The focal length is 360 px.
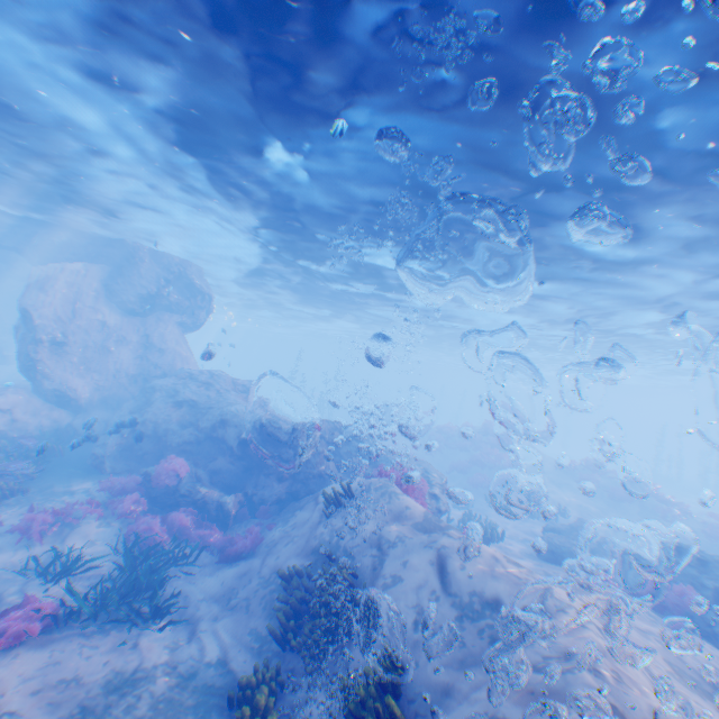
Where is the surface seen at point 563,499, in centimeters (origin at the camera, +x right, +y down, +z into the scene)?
(1347, 924, 2375)

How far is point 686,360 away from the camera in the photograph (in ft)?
106

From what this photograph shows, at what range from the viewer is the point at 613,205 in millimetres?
10695

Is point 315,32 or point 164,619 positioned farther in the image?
point 164,619

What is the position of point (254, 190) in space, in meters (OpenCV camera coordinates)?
(-3.90, -6.27, 13.34)

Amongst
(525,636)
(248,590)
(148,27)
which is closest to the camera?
(525,636)

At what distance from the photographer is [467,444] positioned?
3120 centimetres

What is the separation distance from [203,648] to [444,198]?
13.7m

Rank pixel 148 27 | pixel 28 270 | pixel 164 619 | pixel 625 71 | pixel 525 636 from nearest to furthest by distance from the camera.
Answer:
pixel 525 636 < pixel 625 71 < pixel 148 27 < pixel 164 619 < pixel 28 270

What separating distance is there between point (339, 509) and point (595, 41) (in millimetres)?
12000

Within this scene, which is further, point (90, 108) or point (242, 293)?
point (242, 293)

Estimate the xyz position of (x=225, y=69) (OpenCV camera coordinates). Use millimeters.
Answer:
(-2969, -6421, 7949)

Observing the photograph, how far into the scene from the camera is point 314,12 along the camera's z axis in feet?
21.0

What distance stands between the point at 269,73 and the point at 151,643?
1272cm

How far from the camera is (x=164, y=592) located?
9602mm

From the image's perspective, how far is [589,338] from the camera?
2978cm

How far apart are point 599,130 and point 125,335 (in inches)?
954

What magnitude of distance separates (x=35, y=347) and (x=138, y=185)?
33.1ft

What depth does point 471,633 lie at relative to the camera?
616cm

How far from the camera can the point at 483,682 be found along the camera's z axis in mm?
5086

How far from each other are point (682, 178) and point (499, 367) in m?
62.3

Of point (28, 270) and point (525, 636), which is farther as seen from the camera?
point (28, 270)

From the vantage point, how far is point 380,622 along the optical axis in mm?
6984
